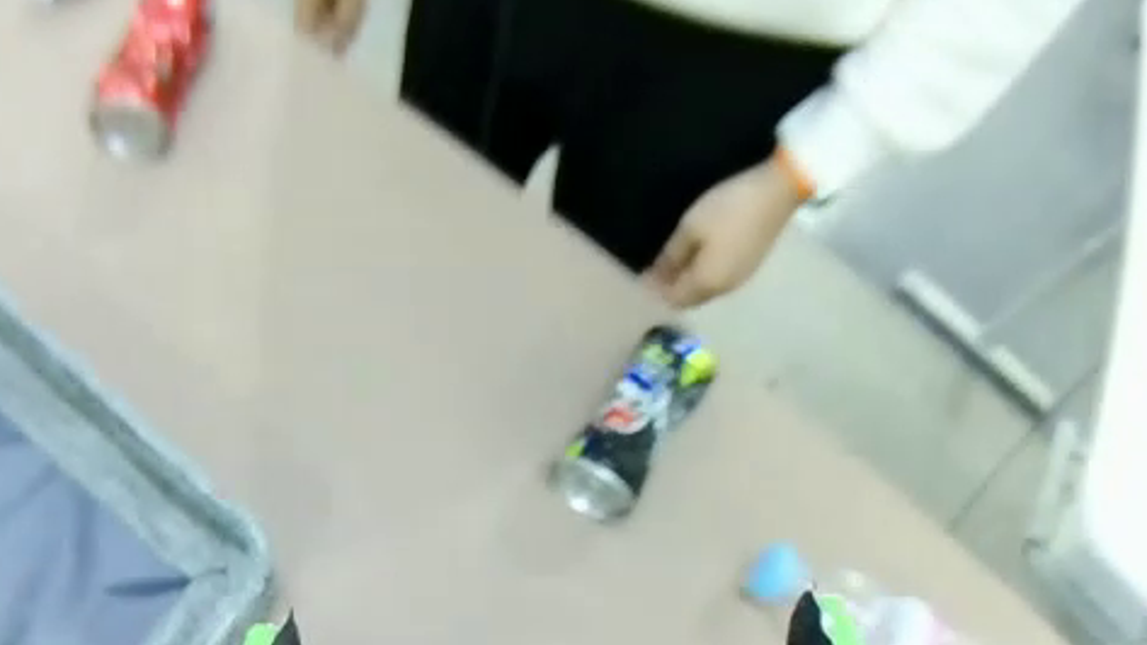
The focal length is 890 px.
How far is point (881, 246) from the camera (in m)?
1.794
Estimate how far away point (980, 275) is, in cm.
170.2
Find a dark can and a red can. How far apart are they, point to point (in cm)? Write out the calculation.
Dark can: at (634, 423), depth: about 47.3 cm
Red can: at (149, 56), depth: about 48.9 cm
Gap across the image: about 36.9 cm
Depth gap = 48.9 - 47.3 = 1.6 cm
Distance = sqrt(gap across the image^2 + depth gap^2) = sqrt(36.9^2 + 1.6^2) = 36.9 cm
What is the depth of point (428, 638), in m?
0.445
